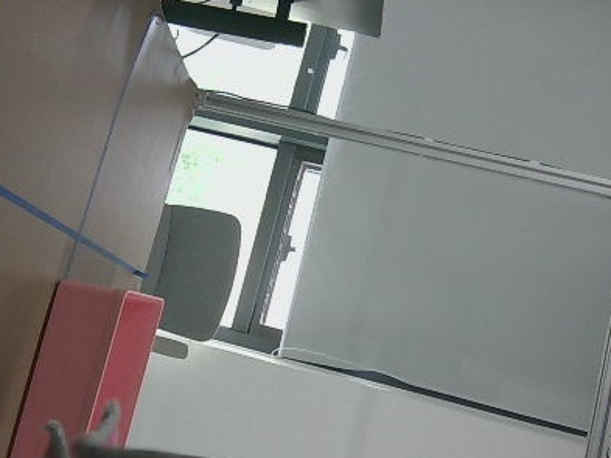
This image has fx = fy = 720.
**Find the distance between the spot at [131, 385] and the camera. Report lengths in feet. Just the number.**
4.0

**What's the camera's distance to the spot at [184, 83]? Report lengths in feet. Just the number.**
4.6

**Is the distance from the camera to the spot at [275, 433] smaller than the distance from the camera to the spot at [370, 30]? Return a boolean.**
false

